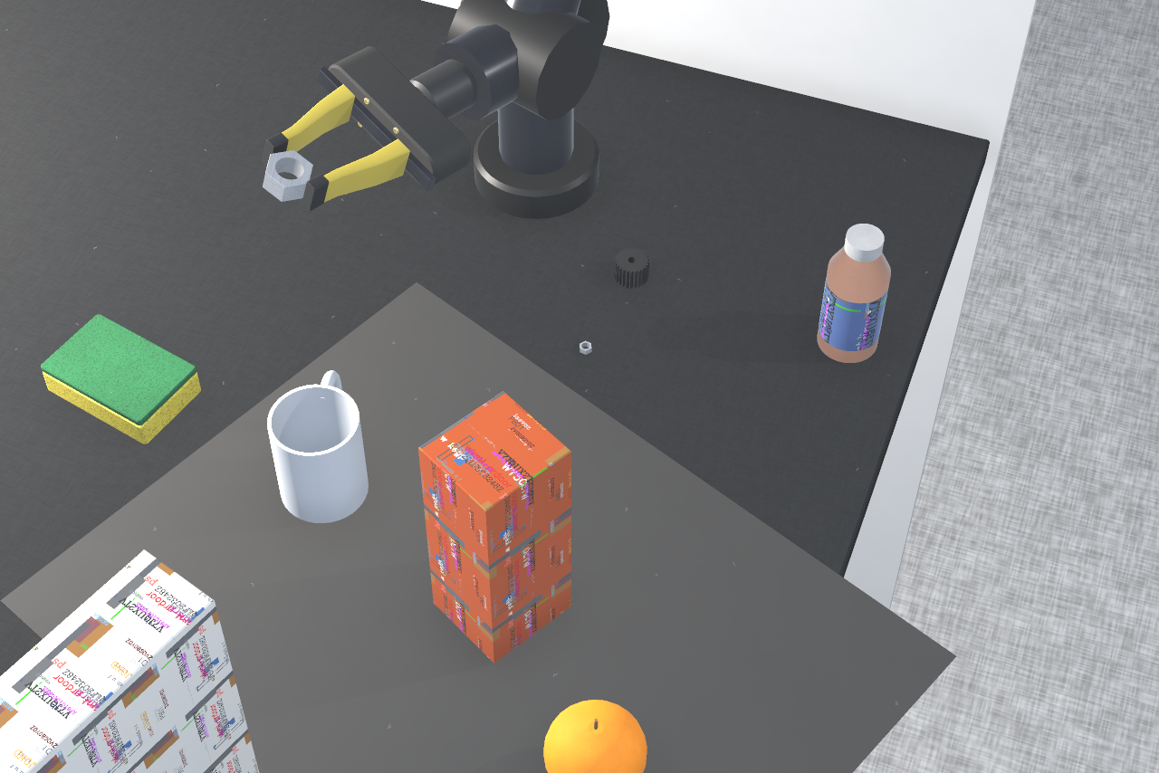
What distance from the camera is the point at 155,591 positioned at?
1046 mm

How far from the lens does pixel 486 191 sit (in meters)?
1.654

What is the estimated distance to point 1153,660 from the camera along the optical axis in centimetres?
238.0

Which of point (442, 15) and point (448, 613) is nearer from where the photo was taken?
point (448, 613)

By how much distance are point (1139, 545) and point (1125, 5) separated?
3.764 ft

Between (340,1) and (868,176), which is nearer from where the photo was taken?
(868,176)

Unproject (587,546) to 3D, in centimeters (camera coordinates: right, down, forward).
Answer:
(0.6, 12.2, 142.9)

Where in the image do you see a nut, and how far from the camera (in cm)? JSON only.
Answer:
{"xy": [291, 166], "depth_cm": 138.3}

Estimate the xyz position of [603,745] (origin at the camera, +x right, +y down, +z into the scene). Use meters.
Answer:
(0.016, 0.239, 1.248)

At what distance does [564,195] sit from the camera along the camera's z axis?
163.8cm

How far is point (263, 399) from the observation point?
1.521 meters

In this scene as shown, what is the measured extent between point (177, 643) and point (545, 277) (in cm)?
65.3

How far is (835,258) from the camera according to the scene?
149.6 centimetres

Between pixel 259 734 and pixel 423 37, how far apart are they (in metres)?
0.767

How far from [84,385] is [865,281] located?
62.6 centimetres

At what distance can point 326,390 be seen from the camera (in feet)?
4.660

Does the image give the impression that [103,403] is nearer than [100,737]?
No

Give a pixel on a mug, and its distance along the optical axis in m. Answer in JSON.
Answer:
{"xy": [315, 429], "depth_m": 1.457}

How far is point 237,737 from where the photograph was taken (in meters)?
1.147
